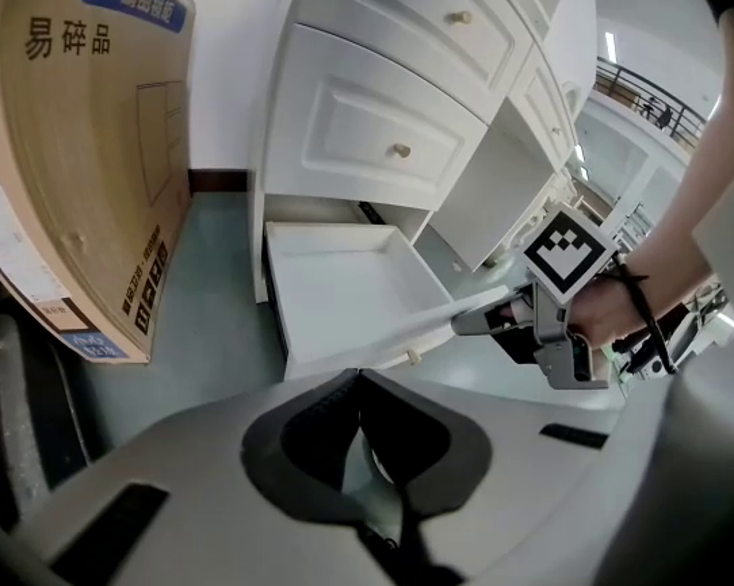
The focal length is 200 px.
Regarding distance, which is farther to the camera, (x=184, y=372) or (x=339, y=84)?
(x=184, y=372)

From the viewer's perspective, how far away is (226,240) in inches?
21.14

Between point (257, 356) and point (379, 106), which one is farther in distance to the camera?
point (257, 356)

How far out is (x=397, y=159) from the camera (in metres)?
0.29

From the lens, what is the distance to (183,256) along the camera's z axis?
442mm

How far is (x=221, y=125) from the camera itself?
1.541 ft

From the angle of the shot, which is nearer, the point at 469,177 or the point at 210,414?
the point at 210,414

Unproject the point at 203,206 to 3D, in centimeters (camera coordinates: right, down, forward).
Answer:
(-59.9, -30.9, 58.2)

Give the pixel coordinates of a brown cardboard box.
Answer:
(72, 141)

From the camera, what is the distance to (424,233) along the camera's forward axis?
105.4 cm

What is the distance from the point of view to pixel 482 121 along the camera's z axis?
28.3 cm

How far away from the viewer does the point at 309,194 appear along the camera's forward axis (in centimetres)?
28.2

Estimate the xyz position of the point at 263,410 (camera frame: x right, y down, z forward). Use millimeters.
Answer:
(-38, 45, 67)

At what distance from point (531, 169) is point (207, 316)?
121.4 centimetres

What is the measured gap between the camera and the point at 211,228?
0.54 m

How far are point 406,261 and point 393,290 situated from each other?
8.2 cm

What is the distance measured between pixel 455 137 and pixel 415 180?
4.45 inches

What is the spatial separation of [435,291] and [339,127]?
1.202ft
